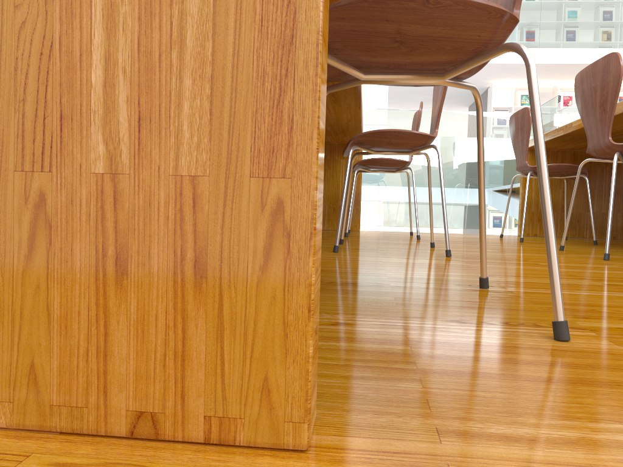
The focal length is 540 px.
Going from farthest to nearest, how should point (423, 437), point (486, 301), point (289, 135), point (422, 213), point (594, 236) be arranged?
point (422, 213)
point (594, 236)
point (486, 301)
point (423, 437)
point (289, 135)

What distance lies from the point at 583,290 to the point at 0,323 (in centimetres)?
101

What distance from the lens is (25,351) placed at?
13.0 inches

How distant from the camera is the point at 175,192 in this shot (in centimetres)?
32

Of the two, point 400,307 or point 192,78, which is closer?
point 192,78

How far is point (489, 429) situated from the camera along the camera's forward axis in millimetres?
361

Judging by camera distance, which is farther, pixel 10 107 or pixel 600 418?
pixel 600 418

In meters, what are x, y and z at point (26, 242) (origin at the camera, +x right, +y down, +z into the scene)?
(-0.17, 0.01, 0.33)

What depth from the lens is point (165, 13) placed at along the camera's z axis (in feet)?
1.03

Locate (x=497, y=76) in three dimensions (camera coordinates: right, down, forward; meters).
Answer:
(2.99, -2.52, 8.66)

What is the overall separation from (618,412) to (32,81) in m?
0.46

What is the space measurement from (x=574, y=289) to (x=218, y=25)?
970 millimetres

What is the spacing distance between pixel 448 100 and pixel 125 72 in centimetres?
1097

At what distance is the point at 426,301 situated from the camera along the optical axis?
0.86m

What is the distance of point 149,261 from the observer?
12.6 inches

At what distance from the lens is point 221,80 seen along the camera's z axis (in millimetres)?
312

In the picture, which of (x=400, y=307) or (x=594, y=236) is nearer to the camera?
(x=400, y=307)

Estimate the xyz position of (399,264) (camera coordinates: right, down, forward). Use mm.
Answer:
(235, 82, 1441)

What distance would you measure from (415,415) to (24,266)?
28 centimetres

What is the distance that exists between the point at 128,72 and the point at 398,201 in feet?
10.9

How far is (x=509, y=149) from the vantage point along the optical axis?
352 centimetres

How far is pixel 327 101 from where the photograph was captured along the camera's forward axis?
2.09 metres

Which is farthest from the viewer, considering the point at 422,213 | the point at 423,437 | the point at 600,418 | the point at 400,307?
the point at 422,213
